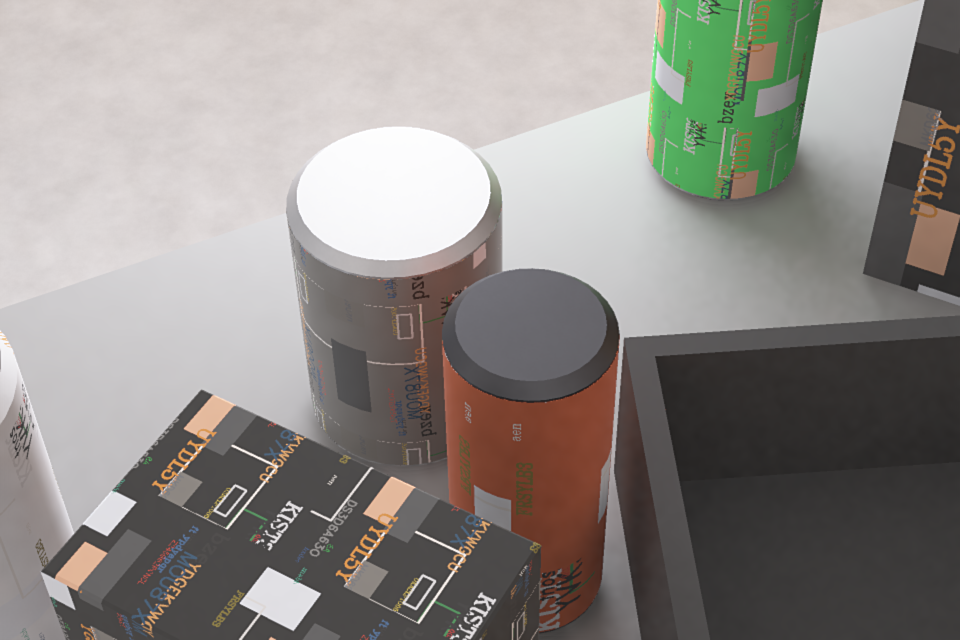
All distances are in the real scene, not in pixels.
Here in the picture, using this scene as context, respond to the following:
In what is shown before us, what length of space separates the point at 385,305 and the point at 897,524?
204 mm

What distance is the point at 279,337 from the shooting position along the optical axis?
0.67m

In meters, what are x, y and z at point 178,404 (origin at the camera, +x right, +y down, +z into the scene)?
(-0.117, 0.033, 0.649)

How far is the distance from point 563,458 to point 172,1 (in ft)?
6.42

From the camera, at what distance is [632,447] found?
1.855ft

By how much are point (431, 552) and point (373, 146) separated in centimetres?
22.7

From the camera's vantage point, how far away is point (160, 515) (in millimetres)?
398

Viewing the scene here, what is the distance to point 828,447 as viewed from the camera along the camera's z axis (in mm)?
609

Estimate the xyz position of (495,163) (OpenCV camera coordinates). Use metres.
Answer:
(0.007, -0.069, 0.740)

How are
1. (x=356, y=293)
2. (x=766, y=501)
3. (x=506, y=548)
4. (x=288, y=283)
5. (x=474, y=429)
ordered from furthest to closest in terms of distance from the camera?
(x=288, y=283), (x=766, y=501), (x=356, y=293), (x=474, y=429), (x=506, y=548)

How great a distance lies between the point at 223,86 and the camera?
221.5 centimetres

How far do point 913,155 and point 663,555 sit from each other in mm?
215

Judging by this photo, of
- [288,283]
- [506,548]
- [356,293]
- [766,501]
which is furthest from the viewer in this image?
[288,283]

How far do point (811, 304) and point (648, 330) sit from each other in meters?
0.07

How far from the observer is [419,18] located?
230.7 cm

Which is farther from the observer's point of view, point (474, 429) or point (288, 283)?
point (288, 283)

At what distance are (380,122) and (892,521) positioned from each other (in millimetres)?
1616

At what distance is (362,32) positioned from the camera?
228.8 cm

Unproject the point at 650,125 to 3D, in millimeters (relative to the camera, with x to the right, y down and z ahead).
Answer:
(74, -84, 721)

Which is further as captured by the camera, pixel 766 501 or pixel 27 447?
pixel 766 501

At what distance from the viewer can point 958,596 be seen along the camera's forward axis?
0.58m

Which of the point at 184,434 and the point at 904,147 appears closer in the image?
the point at 184,434

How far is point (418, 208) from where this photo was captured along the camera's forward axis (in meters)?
0.56
